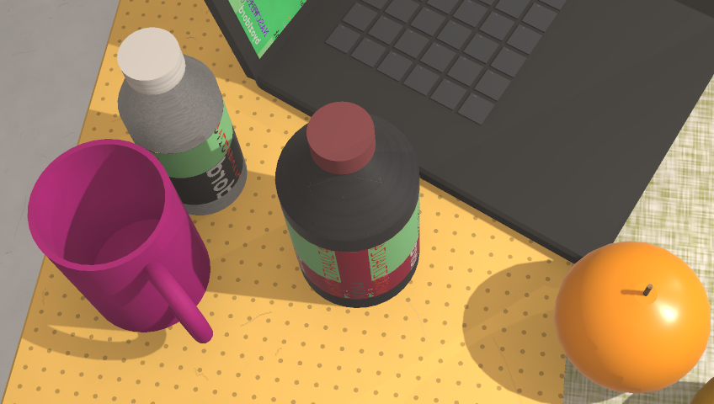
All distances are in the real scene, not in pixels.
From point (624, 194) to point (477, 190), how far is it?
0.082 m

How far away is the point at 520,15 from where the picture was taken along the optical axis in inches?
23.77

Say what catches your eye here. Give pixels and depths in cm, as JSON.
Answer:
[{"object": "mug", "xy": [110, 222], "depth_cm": 55.6}]

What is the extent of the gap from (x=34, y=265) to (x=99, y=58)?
12.31 inches

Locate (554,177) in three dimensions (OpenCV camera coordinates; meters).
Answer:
(0.112, -0.014, 0.556)

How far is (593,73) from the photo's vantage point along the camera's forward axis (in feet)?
1.914

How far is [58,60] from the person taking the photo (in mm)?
1371

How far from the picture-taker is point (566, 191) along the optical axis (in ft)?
1.812

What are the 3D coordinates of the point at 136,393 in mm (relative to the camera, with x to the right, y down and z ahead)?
(-120, 104, 531)

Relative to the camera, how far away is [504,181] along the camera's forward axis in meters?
0.557

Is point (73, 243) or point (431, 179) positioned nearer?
point (73, 243)

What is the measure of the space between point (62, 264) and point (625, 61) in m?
0.344

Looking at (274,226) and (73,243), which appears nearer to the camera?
(73,243)

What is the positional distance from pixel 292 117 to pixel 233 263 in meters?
0.100

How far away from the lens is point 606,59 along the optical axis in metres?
0.587

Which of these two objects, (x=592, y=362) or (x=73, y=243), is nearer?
(x=592, y=362)

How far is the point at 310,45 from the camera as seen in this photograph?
60.3cm

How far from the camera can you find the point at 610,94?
1.892ft
